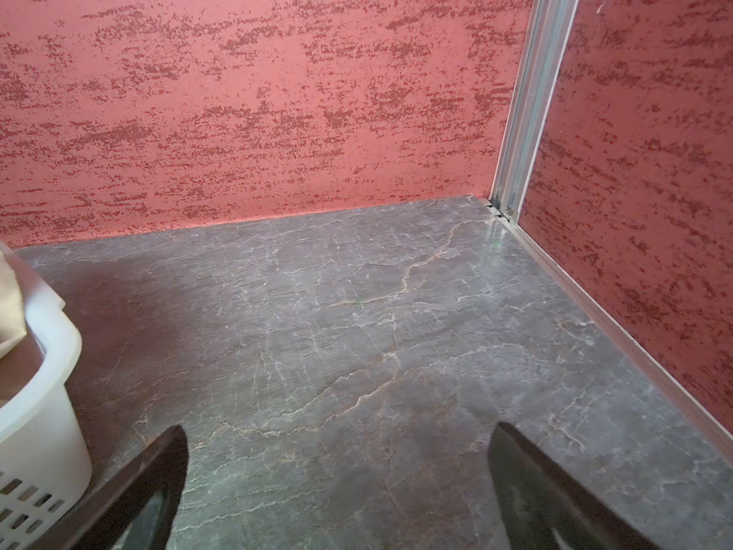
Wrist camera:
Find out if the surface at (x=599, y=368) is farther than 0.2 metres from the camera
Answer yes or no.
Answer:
yes
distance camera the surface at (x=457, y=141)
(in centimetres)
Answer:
44.5
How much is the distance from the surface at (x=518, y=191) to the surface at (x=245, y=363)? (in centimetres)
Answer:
42.6
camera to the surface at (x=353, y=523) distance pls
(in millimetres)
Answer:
175
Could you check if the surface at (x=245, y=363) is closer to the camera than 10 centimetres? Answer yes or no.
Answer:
no
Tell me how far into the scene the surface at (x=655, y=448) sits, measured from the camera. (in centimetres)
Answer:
20.9
